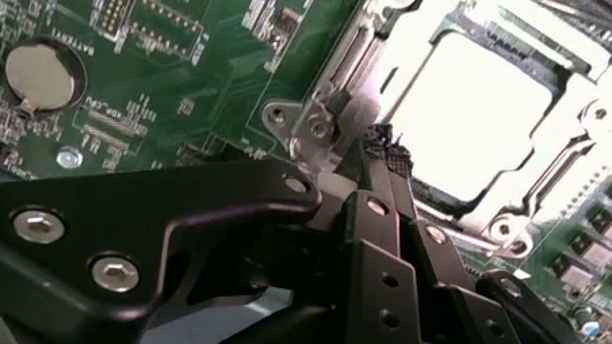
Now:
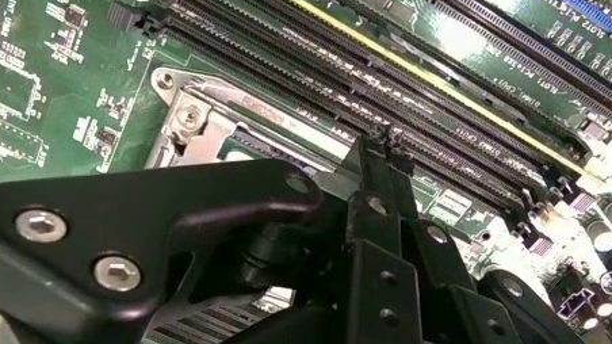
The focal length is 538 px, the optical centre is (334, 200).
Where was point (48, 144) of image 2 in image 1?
[208, 33]
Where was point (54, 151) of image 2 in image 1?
[215, 42]
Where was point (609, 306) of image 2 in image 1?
out of view
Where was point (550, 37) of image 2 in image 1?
out of view
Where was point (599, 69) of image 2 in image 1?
out of view
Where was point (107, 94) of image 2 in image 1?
out of view
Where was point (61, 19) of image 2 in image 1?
out of view
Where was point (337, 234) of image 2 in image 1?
on the gripper
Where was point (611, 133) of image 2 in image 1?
out of view
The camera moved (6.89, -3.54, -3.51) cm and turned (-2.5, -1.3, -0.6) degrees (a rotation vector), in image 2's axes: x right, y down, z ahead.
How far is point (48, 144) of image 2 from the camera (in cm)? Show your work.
In image 1: (208, 33)
Lens distortion: small
Corrected for the turn = (208, 33) rotated by (2.5, 1.3, 0.6) degrees = (221, 7)
Disparity in x = 221 − 48 = 173 px
Pixels from centre = 221 − 334 = -113 px
Depth = (focal length × move right − pixels from centre × move ahead) / disparity = (538 × 6.89 − (-113) × (-3.51)) / 173 = (3706.82 − 396.63) / 173 = 3310.19 / 173 = 19.1 cm
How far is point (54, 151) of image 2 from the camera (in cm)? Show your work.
In image 1: (215, 42)
Lens distortion: small
Corrected for the turn = (215, 42) rotated by (2.5, 1.3, 0.6) degrees = (228, 16)
Disparity in x = 228 − 54 = 174 px
Pixels from centre = 228 − 334 = -106 px
Depth = (focal length × move right − pixels from centre × move ahead) / disparity = (538 × 6.89 − (-106) × (-3.51)) / 174 = (3706.82 − 372.06) / 174 = 3334.76 / 174 = 19.2 cm
